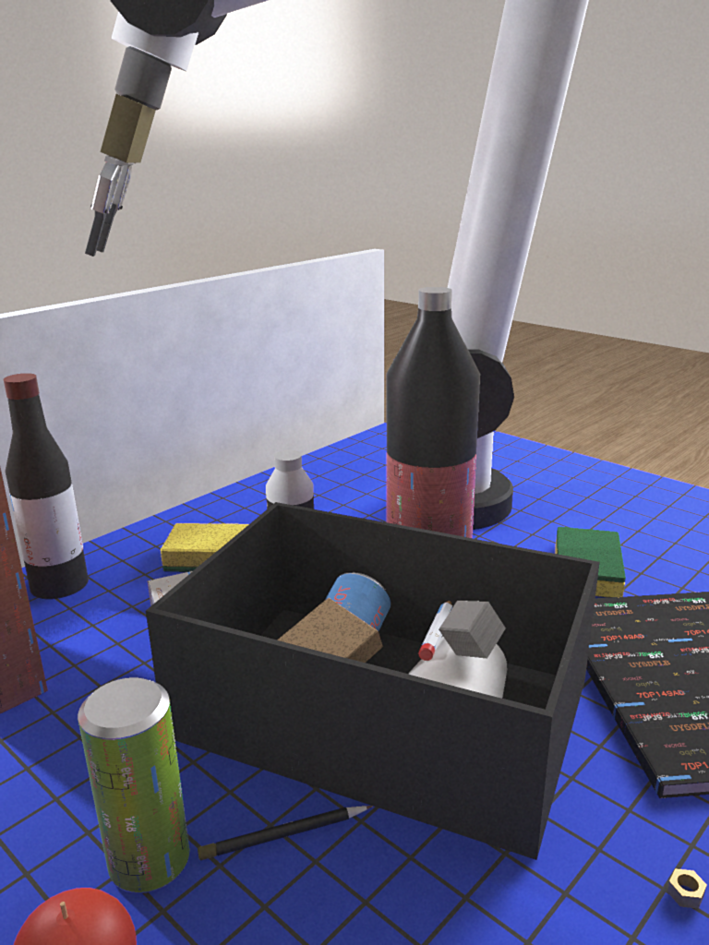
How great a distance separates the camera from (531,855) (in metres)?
0.526

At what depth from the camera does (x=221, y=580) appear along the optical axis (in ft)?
2.212

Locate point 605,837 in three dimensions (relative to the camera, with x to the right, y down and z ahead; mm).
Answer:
(171, 249, 541)

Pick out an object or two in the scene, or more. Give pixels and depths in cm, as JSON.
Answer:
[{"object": "cube", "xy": [472, 628], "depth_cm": 56.5}, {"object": "bottle", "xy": [432, 424], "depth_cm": 72.0}]

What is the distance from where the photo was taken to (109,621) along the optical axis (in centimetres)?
78.8

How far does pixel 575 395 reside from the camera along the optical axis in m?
3.961

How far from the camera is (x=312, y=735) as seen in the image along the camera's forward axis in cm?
56.7

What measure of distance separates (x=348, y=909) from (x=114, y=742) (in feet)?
0.602

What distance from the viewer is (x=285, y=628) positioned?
30.24 inches

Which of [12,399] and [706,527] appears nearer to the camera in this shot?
[12,399]

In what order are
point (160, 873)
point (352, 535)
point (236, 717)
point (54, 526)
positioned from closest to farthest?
point (160, 873) < point (236, 717) < point (352, 535) < point (54, 526)

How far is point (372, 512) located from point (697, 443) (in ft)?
9.037

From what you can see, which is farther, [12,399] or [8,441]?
[8,441]

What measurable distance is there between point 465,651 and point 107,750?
0.260m

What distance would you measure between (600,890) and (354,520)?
1.142 feet

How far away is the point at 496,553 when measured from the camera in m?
0.675

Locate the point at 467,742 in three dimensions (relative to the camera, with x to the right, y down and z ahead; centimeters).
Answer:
(7.3, 17.4, 51.2)

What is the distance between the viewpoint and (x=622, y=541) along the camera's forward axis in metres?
0.922
